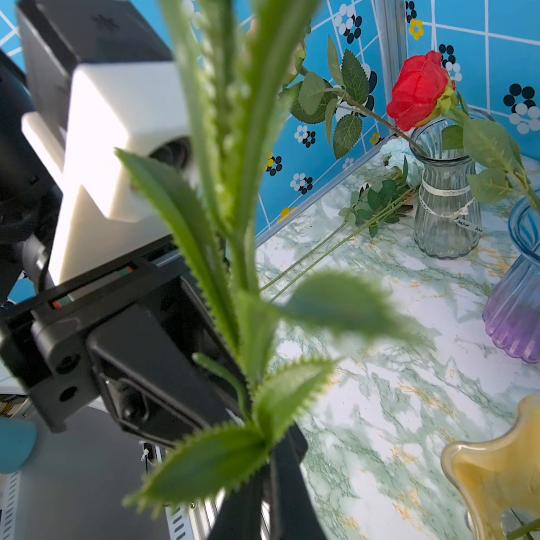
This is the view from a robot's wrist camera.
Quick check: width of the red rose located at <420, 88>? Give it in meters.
It's about 0.05 m across.
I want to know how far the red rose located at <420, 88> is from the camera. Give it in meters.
It's roughly 0.33 m from the lens.
